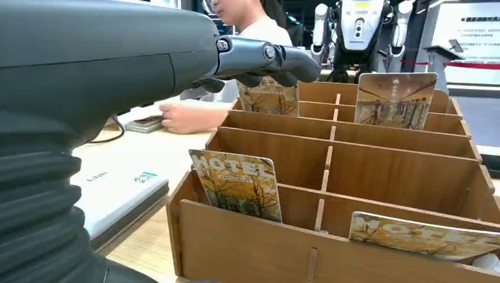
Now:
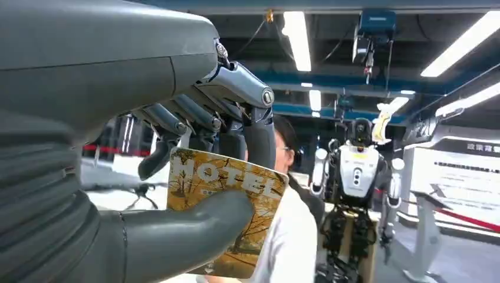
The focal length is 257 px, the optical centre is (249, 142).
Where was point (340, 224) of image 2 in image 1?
[341, 81]
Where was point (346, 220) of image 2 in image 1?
[348, 78]
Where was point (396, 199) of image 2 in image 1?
[399, 47]
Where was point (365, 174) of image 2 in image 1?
[368, 24]
